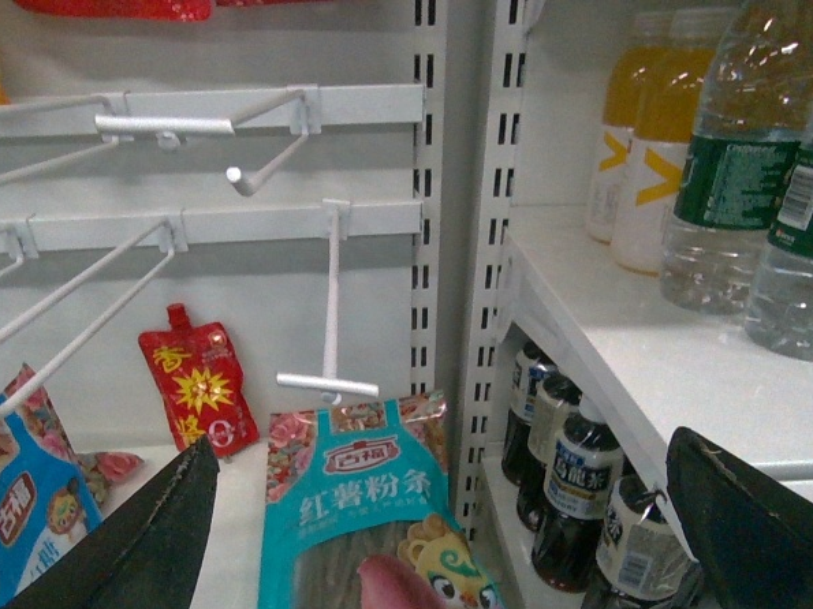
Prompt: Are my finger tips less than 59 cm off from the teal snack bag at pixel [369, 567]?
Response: yes

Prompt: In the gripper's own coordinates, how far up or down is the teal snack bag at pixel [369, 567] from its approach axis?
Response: down by 29.2 cm

